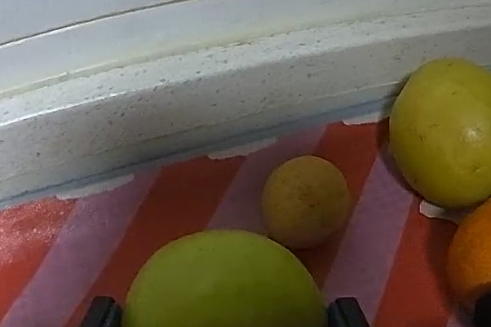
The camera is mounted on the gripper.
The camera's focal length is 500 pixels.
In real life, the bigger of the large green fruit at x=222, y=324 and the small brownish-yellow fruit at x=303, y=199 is the large green fruit.
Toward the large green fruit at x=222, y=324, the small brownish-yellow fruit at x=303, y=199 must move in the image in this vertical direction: down.
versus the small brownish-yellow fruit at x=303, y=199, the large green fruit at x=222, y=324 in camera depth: closer
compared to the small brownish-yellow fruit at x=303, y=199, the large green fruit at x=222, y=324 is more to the left in this shot.
